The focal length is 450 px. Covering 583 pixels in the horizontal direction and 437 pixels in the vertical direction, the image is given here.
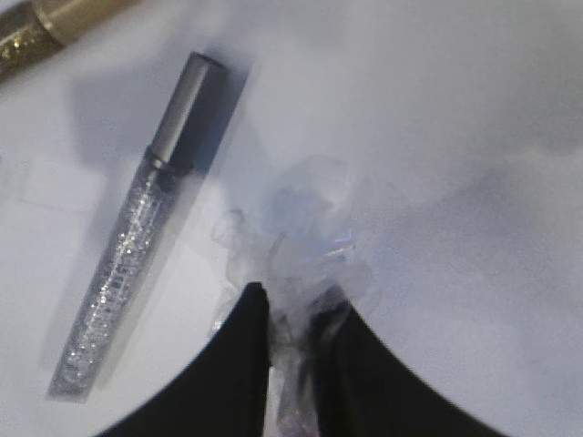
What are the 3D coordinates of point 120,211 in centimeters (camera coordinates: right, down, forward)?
(-5.2, 0.3, 13.4)

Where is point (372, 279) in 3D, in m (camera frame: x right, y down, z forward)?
(0.027, 0.027, 0.156)

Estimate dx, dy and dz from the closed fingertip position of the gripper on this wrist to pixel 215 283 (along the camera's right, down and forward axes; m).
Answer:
(-0.026, 0.003, 0.034)

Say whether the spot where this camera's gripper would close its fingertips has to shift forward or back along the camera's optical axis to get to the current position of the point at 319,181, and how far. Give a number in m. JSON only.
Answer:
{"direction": "forward", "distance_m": 0.021}

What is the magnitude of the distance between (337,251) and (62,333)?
4.01 inches

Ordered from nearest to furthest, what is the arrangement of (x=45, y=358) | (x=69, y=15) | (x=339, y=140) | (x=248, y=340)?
(x=248, y=340)
(x=69, y=15)
(x=339, y=140)
(x=45, y=358)

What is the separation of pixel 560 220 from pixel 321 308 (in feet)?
0.32

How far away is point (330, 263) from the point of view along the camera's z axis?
0.15 meters

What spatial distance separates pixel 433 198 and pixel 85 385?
135mm

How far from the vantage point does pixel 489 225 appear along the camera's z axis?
0.491 ft

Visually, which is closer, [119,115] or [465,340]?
[119,115]

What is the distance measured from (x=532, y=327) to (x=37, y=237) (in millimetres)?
175

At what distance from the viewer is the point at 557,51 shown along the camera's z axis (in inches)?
5.14

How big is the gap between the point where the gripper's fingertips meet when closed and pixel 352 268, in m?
0.04

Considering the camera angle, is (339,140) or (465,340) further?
(465,340)

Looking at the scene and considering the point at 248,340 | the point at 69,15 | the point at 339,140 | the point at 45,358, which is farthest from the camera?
the point at 45,358

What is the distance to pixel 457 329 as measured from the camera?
0.539ft

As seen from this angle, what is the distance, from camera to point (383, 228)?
0.489 ft

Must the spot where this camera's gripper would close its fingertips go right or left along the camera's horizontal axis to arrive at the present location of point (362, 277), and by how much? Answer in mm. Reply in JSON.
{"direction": "right", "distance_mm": 25}

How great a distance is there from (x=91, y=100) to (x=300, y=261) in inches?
3.17

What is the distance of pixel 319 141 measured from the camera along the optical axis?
0.14 meters

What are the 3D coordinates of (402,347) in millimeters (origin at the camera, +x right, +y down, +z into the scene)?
(40, 54, 166)

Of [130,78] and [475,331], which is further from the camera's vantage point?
[475,331]

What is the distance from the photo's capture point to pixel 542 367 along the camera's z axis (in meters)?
0.17

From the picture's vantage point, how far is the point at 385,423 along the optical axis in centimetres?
6.1

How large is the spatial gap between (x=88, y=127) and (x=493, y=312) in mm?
149

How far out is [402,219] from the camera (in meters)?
0.15
